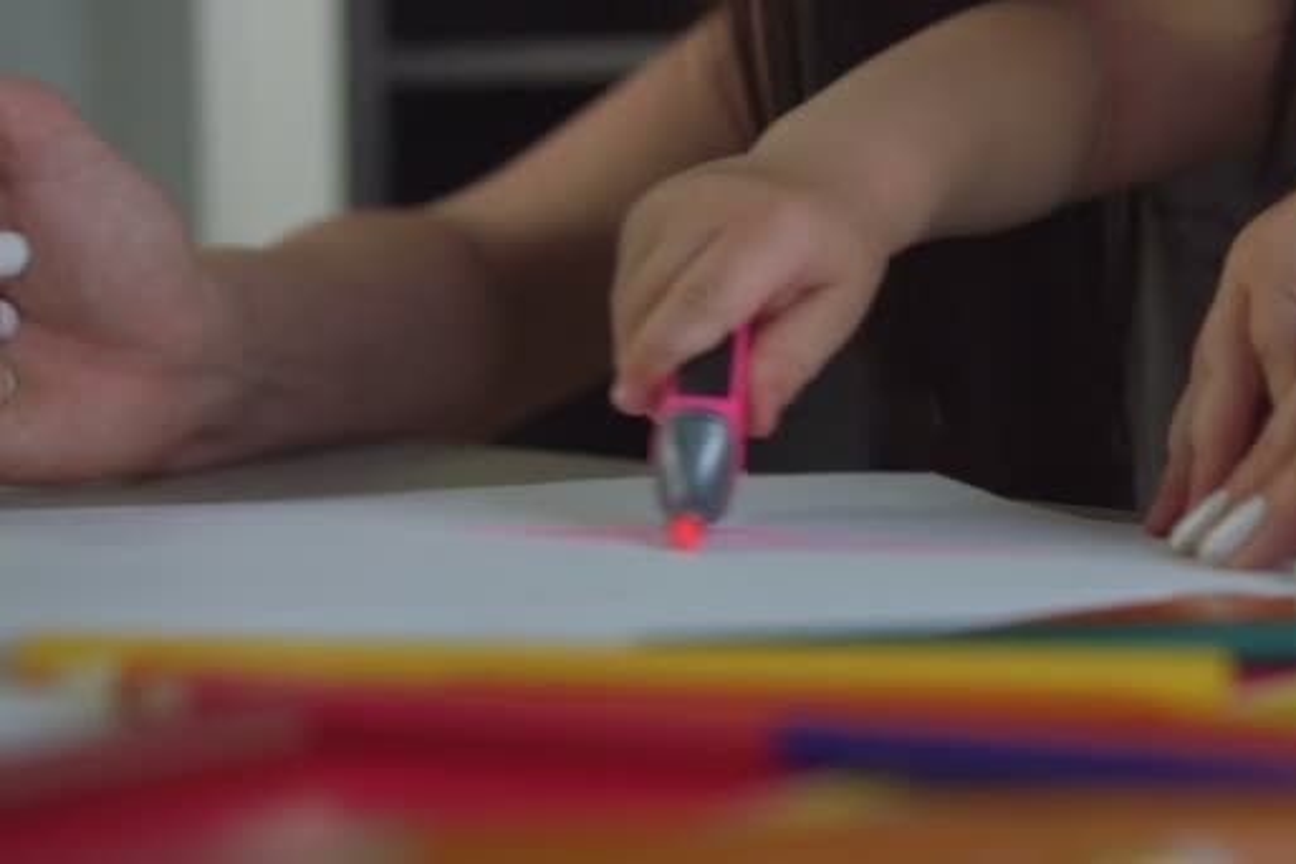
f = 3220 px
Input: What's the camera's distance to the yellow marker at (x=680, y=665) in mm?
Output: 452 millimeters
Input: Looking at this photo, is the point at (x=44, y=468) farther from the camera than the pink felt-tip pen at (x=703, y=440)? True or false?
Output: true
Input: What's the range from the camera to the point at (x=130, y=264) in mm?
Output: 752 millimeters
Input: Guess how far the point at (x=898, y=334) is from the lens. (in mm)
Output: 900 millimeters
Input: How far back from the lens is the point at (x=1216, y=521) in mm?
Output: 602 millimeters
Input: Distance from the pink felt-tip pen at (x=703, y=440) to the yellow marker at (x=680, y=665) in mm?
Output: 171 millimeters
